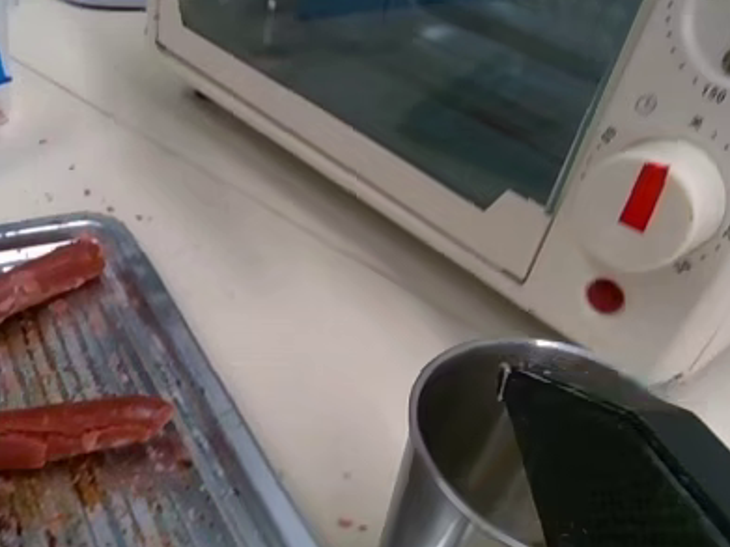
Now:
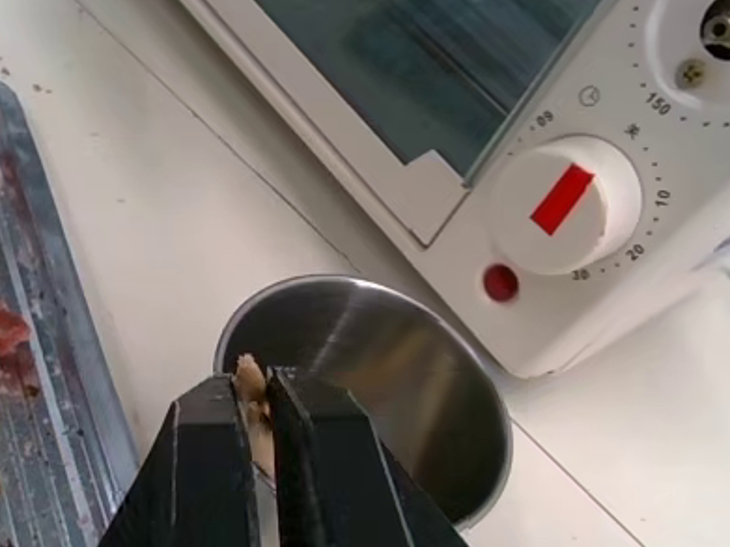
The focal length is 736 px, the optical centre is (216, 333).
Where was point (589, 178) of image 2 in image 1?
[665, 170]
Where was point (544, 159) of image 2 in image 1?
[617, 166]
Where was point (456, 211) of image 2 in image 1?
[545, 239]
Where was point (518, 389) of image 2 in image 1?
hidden
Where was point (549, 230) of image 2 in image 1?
[640, 227]
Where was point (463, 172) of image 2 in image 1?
[544, 201]
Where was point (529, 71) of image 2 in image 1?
[582, 100]
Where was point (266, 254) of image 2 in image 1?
[371, 320]
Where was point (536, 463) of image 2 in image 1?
hidden
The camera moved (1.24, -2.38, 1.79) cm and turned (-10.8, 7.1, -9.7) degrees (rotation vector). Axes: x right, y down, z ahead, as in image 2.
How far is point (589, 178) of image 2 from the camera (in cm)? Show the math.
Same point in image 1: (665, 170)
Lens distortion: too large to triangulate
Depth by eye ≈ 19.2 cm
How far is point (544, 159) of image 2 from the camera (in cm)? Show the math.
Same point in image 1: (617, 166)
Lens distortion: small
With the camera's turn undone = (617, 166) rotated by (10.8, -7.1, 9.7) degrees = (556, 92)
Disparity in y = 92 - 159 = -67 px
Pixels from centre = 92 - 333 = -241 px
Depth = (focal length × move down - pixels from centre × move ahead) / disparity = (736 × (-2.38) - (-241) × 1.79) / (-67) = (-1751.68 - (-431.39)) / (-67) = -1320.29 / (-67) = 19.7 cm
